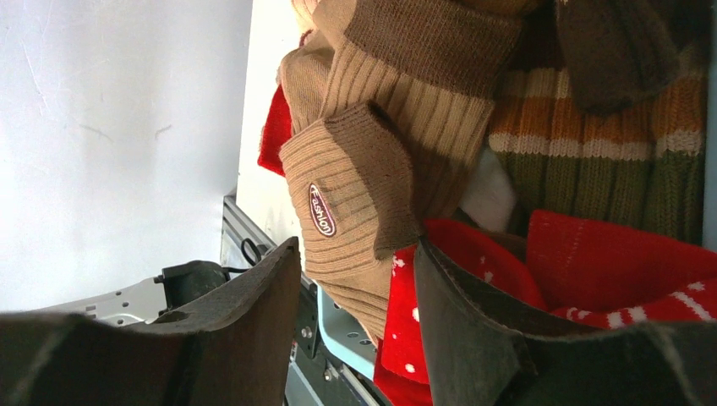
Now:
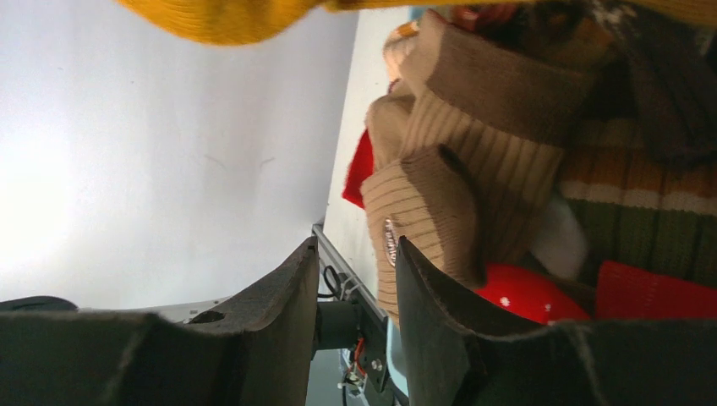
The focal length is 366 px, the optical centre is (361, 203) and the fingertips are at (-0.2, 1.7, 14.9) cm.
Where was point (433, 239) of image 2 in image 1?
[365, 201]
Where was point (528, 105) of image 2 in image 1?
[456, 56]
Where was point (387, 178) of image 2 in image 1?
[310, 141]
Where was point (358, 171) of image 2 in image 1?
[273, 134]
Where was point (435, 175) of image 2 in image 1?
[363, 134]
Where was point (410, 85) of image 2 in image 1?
[326, 35]
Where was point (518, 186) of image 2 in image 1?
[449, 142]
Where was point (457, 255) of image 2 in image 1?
[393, 214]
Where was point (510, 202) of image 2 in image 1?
[441, 158]
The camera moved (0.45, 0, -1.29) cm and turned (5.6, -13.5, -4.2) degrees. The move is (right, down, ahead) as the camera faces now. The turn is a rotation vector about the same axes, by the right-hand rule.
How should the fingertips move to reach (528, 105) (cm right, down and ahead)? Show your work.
Same point in image 1: (456, 56)
Lens distortion: small
Without the rotation = (456, 56) rotated by (-5.6, 13.5, 4.2) degrees = (561, 95)
Parallax in x = 561 - 528 = 33 px
Pixels from centre = 561 - 361 = 200 px
Depth = (focal length · move right - pixels from centre · move ahead) / parallax = (366 · 0.45 - 200 · (-1.29)) / 33 = (164.7 - (-258)) / 33 = 422.7 / 33 = 12.8 cm
Right of the camera = (x - centre x) · depth / focal length = (528 - 361) · 12.8 / 366 = 5.8 cm
Down from the camera = (y - centre y) · depth / focal length = (105 - 203) · 12.8 / 366 = -3.4 cm
Offset = (right, down, depth) - fingertips = (5.8, -3.4, 12.8) - (-0.2, 1.7, 14.9) = (6.0, -5.1, -2.1) cm
Would closing now pinch that exact spot? no
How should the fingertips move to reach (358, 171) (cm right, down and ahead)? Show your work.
Same point in image 1: (273, 134)
Lens distortion: small
Without the rotation = (273, 134) rotated by (-5.6, 13.5, 4.2) degrees = (365, 169)
Parallax in x = 365 - 358 = 7 px, too small to triangulate
Estimated depth ≈ 23.5 cm
Right of the camera = (x - centre x) · depth / focal length = (358 - 361) · 23.5 / 366 = -0.2 cm
Down from the camera = (y - centre y) · depth / focal length = (171 - 203) · 23.5 / 366 = -2.1 cm
Offset = (right, down, depth) - fingertips = (-0.2, -2.1, 23.5) - (-0.2, 1.7, 14.9) = (0.0, -3.8, 8.6) cm
Would closing now pinch that exact spot? no
